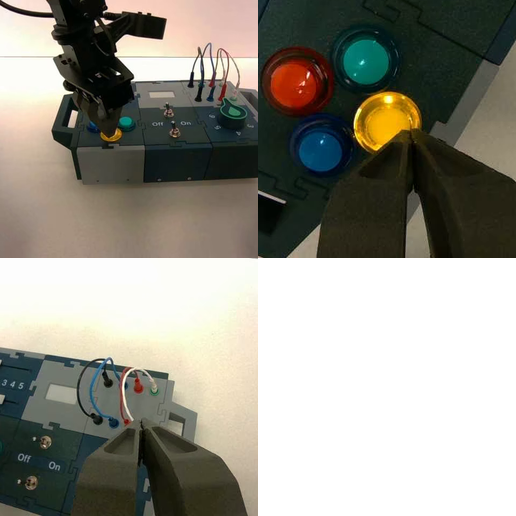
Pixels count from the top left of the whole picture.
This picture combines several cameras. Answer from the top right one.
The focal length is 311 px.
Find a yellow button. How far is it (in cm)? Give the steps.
Location: (387, 119)
Endpoints: (353, 133), (414, 103)
Size in the image = √((414 − 353)² + (133 − 103)²) = 68 px
Real size ≈ 3.2 cm
Depth = focal length × real size / size in the image = 311 × 3.2 / 68 = 14.6 cm
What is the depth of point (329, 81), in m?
0.142
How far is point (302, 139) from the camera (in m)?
0.142
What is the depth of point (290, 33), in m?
0.138
